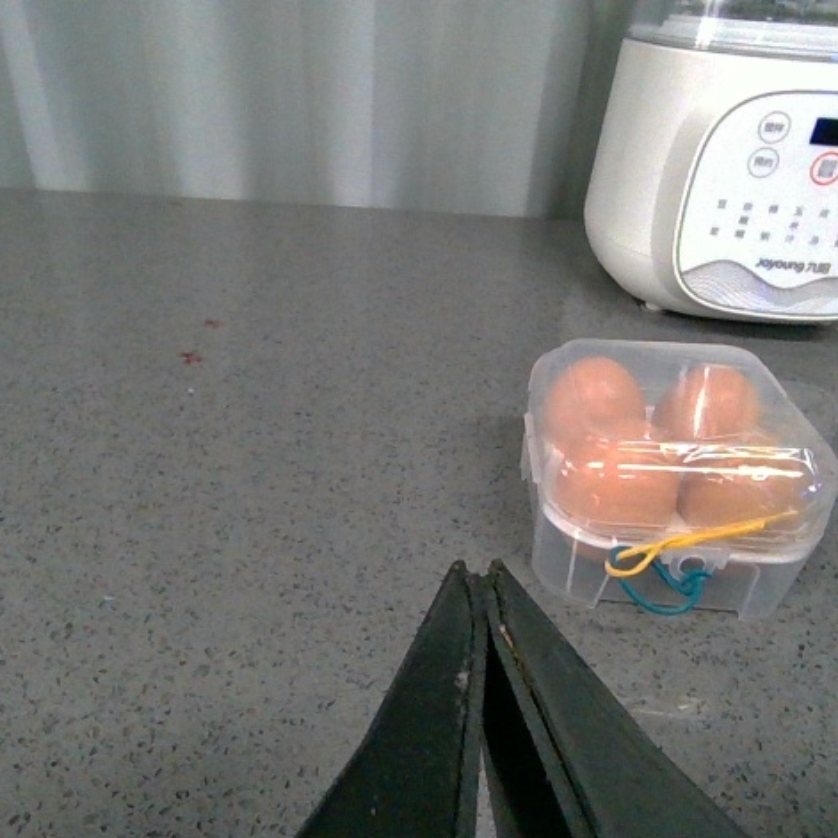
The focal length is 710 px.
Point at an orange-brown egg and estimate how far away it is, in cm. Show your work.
Location: (620, 479)
Opposite edges: (558, 469), (677, 475)
Apparent size = √((677 − 558)² + (475 − 469)²) = 119 px
True size ≈ 3.8 cm
Depth = focal length × true size / apparent size = 710 × 3.8 / 119 = 22.7 cm
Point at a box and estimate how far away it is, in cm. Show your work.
Location: (675, 449)
Opposite edges: (524, 468), (836, 488)
Apparent size = √((836 − 524)² + (488 − 468)²) = 313 px
True size ≈ 10.2 cm
Depth = focal length × true size / apparent size = 710 × 10.2 / 313 = 23.1 cm
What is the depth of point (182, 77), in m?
0.638
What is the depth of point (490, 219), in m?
0.706
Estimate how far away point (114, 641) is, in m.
0.228
